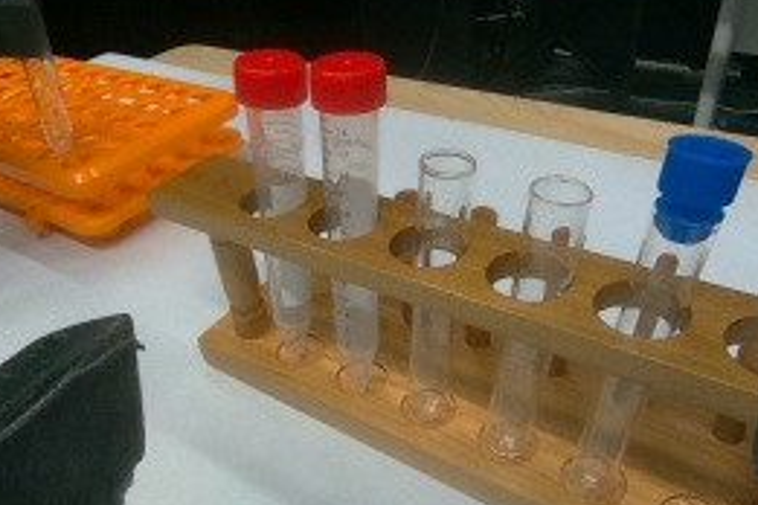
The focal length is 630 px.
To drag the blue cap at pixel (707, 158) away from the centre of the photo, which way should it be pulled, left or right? right
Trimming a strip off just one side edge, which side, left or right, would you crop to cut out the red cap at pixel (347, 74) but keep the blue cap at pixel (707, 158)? left
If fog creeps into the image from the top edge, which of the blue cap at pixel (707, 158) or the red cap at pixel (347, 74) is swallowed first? the red cap
